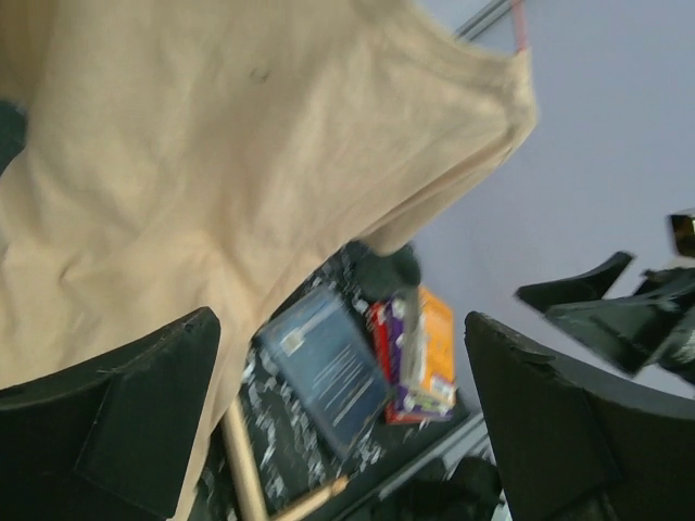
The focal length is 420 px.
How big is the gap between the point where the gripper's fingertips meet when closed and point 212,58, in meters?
0.227

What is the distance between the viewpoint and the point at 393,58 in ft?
1.010

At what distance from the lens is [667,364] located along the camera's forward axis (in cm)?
37.1

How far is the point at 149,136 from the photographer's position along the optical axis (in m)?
0.332

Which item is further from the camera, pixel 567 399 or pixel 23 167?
pixel 23 167

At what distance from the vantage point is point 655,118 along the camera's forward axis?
26.88 inches

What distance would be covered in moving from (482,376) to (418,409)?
0.600 meters

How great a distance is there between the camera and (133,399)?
88 mm

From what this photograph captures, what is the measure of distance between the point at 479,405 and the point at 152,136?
818 millimetres

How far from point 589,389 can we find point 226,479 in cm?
47.3

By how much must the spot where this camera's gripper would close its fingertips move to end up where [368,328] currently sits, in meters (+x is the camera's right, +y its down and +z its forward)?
(0.036, 0.091, 0.584)

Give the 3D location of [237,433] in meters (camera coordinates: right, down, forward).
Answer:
(-0.119, 0.181, 0.450)

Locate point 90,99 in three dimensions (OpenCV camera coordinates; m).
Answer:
(-0.174, -0.111, 0.282)

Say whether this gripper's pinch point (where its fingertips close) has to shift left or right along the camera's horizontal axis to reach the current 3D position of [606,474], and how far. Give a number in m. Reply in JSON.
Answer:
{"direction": "right", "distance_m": 0.044}

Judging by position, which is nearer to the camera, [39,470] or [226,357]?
[39,470]

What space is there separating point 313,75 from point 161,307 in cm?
29.4

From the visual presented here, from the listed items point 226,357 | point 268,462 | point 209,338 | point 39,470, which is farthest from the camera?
point 268,462

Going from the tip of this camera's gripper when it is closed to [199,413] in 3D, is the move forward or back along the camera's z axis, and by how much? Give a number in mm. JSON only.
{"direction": "back", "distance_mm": 20}

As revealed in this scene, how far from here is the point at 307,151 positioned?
0.377 meters

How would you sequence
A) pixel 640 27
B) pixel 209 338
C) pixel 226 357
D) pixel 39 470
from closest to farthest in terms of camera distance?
pixel 39 470, pixel 209 338, pixel 226 357, pixel 640 27

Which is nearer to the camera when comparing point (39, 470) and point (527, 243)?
point (39, 470)

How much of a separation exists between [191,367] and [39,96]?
26.8 cm

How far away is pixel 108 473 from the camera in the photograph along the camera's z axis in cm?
7.9

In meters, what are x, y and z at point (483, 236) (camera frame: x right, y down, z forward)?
(0.279, -0.059, 0.877)

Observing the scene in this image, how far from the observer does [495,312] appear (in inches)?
34.31

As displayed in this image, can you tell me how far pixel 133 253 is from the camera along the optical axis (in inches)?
17.53

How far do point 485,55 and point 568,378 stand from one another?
30.6cm
